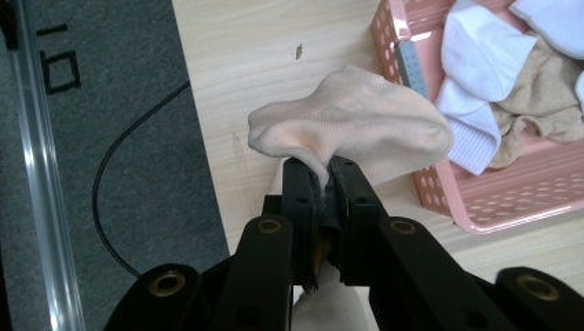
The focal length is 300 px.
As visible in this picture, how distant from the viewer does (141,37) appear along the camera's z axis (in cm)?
93.3

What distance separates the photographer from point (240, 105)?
0.293 m

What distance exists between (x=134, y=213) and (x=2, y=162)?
1.405 ft

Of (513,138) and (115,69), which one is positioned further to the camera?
(115,69)

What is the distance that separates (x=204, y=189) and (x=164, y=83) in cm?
35.4

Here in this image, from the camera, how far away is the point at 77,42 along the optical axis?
0.931 m

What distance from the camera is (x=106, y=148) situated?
0.914 metres

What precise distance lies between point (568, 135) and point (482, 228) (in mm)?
166

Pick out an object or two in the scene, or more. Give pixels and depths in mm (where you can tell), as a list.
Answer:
- basket (484, 207): 244 mm
- black cable (95, 200)

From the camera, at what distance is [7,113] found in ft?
2.973

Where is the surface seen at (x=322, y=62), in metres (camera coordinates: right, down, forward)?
(0.031, -0.102, 0.295)

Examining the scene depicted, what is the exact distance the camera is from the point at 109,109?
92.1 cm

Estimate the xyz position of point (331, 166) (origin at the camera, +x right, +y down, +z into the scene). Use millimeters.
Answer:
(14, 0, 109)

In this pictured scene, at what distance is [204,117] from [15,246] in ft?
3.244

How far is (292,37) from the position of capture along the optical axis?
29.6cm

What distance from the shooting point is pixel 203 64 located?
29.5 cm

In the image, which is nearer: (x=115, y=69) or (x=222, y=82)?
(x=222, y=82)

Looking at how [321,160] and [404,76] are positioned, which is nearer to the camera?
[321,160]
